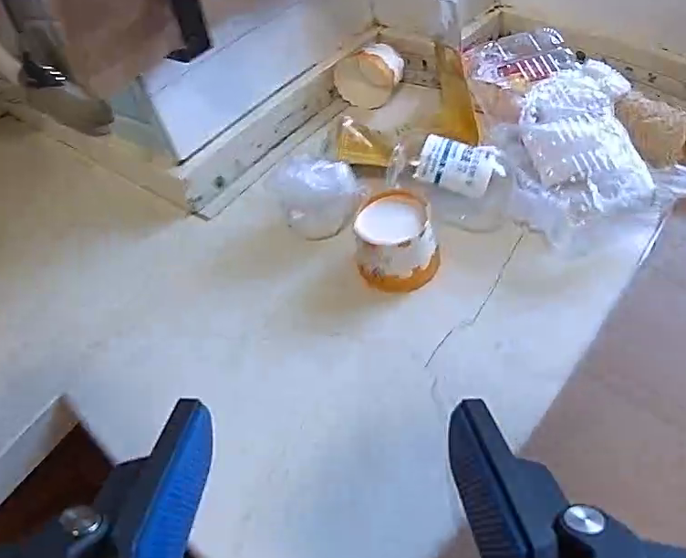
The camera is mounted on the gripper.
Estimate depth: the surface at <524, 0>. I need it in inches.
Roughly 19.9in from the viewpoint.

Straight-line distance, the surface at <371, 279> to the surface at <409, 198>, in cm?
Around 5.9cm, point to point.

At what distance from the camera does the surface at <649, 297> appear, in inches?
Looks like 12.6in.

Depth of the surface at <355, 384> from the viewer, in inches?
It's roughly 13.1in from the lens.

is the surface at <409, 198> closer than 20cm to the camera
No.

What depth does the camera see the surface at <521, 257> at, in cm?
It's about 37.0cm away.

